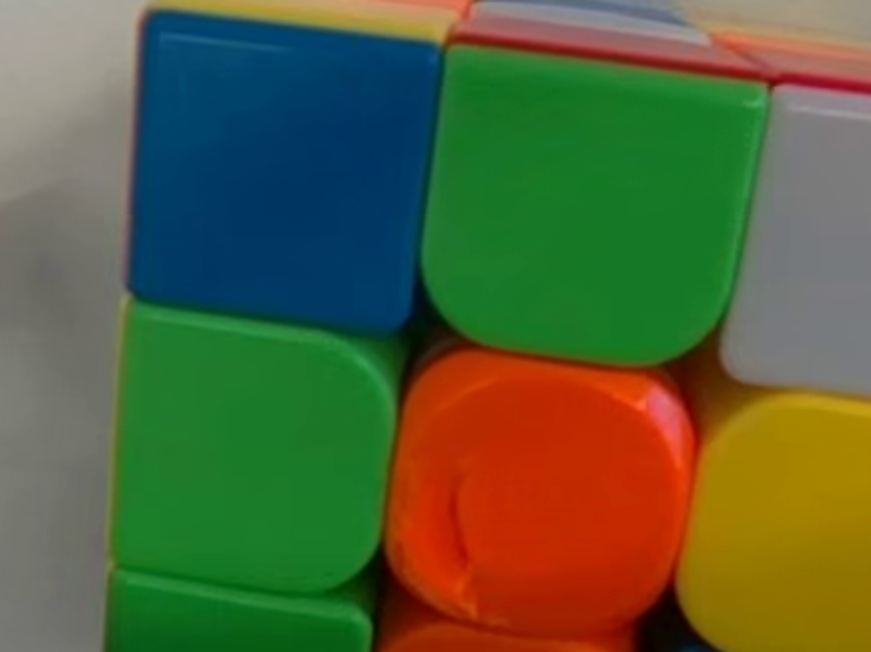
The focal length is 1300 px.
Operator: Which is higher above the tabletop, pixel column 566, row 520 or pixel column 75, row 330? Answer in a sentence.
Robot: Pixel column 566, row 520 is higher.
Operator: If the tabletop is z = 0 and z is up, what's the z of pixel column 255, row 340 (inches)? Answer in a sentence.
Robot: Its height is 2.3 in.
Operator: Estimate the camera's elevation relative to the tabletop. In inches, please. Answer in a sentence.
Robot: The camera is at 5.3 in.
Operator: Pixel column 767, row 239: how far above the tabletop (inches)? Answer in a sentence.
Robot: Its height is 2.3 in.
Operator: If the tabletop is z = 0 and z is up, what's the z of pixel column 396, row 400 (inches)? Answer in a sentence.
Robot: Its height is 2.2 in.
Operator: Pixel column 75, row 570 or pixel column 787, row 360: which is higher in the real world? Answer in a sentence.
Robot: Pixel column 787, row 360 is higher.
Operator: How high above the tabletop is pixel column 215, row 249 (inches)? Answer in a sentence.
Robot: Its height is 2.3 in.
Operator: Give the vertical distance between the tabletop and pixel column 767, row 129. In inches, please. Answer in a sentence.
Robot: Its height is 2.3 in.
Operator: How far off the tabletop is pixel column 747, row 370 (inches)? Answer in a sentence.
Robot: Its height is 2.3 in.
